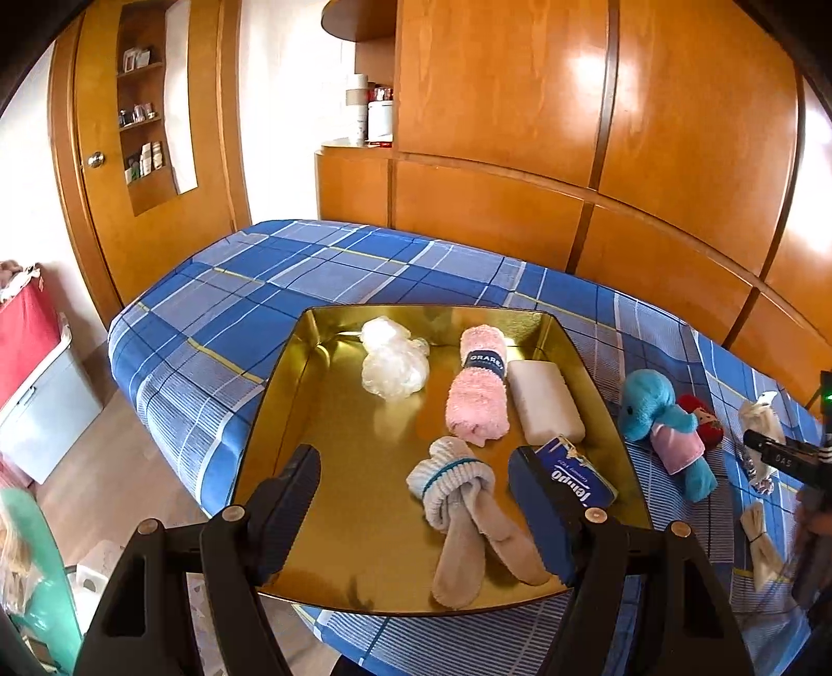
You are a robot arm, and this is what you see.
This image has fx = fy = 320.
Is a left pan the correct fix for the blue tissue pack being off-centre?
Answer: No
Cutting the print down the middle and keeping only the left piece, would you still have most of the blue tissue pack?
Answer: No
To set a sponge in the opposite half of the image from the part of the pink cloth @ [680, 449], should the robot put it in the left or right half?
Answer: Left
